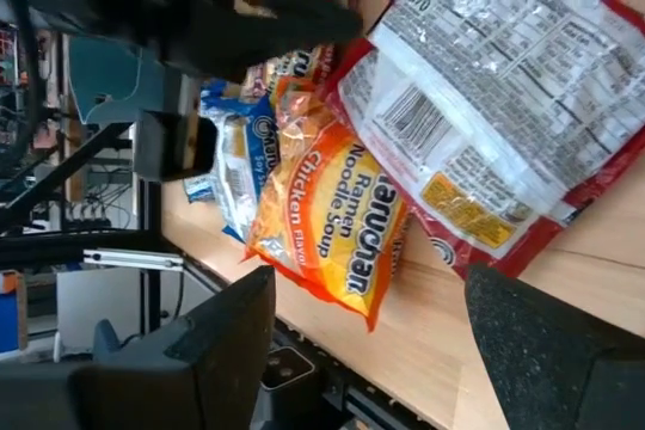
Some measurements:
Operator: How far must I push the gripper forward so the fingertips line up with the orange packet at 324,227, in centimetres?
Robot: About 11.2 centimetres.
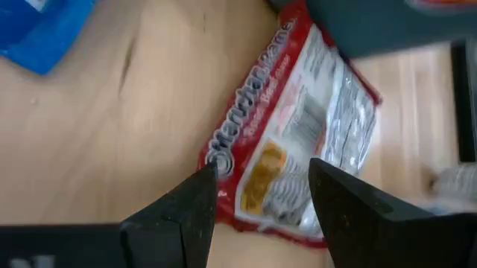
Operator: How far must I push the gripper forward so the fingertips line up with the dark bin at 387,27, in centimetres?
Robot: About 6.7 centimetres.
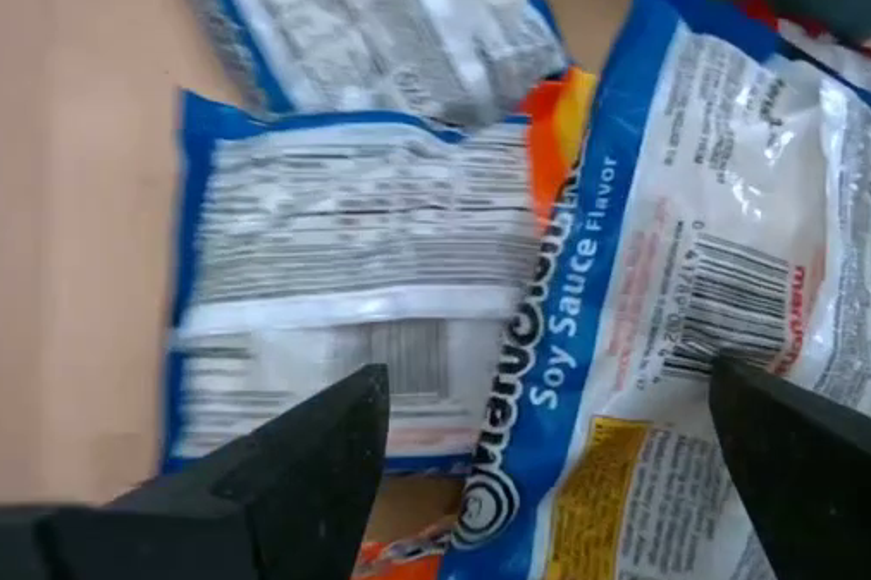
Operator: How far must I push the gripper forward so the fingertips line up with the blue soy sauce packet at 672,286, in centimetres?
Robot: About 1.1 centimetres.
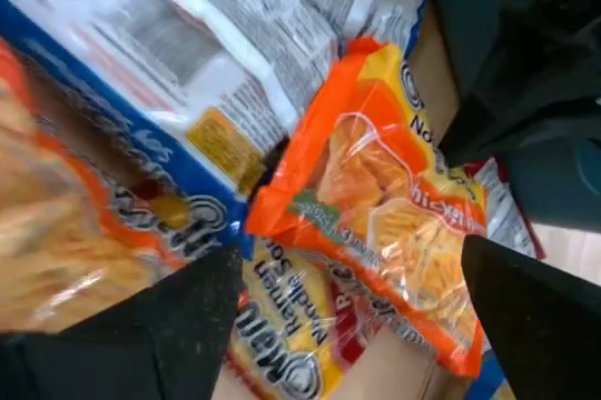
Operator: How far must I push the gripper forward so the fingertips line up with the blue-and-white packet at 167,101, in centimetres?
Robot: About 1.8 centimetres.
